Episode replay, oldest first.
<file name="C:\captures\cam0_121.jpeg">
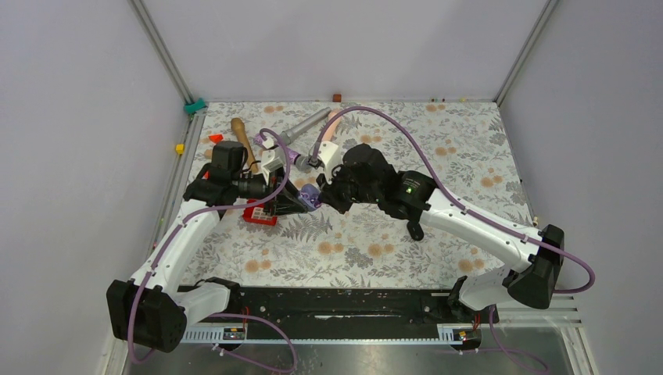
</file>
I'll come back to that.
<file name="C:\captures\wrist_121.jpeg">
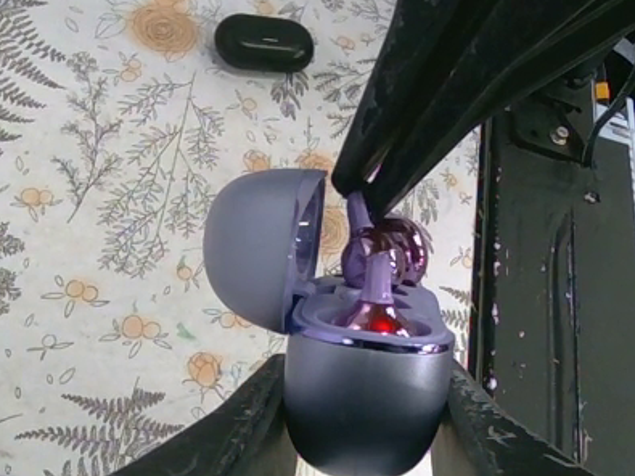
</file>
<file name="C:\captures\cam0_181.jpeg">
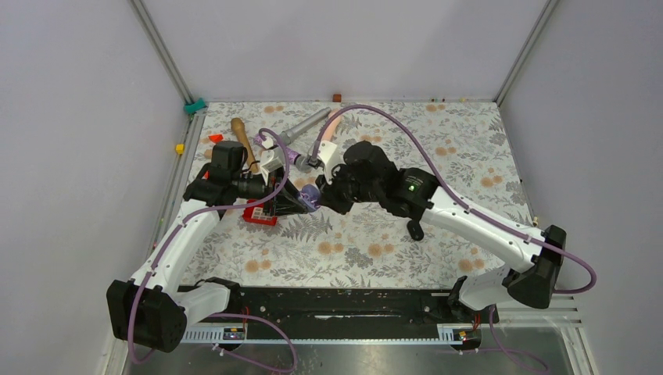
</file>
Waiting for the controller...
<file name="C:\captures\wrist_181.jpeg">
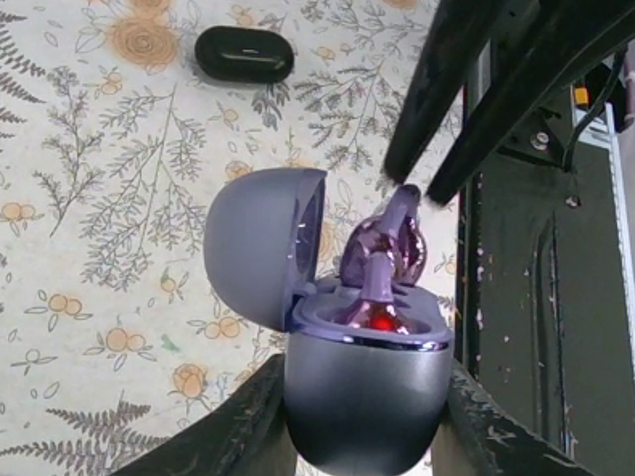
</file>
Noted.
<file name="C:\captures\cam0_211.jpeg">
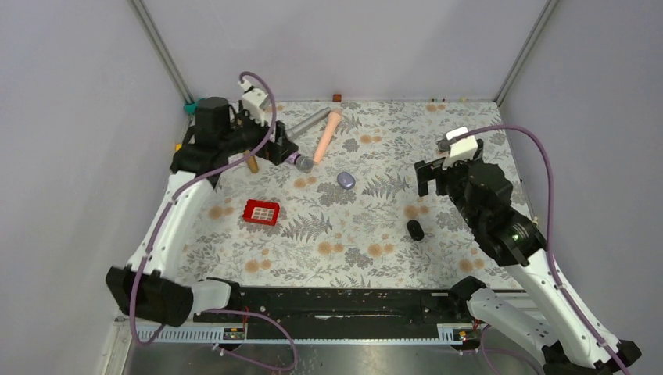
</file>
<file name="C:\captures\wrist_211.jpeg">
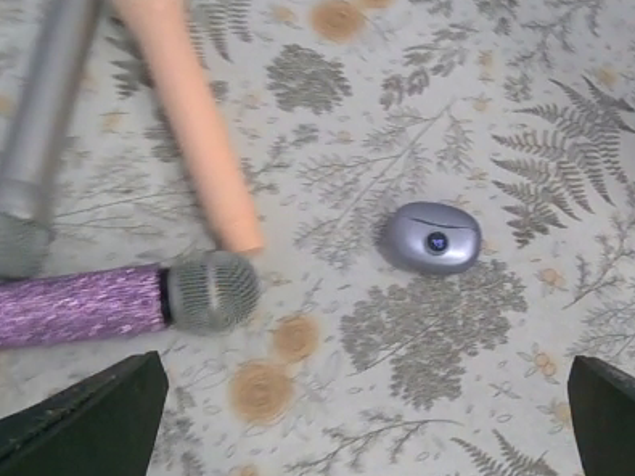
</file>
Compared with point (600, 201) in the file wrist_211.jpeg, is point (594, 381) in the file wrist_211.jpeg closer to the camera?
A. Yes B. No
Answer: A
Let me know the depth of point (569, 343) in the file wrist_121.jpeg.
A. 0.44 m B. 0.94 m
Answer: A
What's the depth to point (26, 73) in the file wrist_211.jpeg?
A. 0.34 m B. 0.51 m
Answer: B
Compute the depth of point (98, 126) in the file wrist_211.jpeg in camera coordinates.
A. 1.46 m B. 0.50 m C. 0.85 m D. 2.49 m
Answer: B
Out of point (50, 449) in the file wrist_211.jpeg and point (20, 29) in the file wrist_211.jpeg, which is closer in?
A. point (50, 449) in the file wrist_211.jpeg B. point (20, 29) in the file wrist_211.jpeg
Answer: A
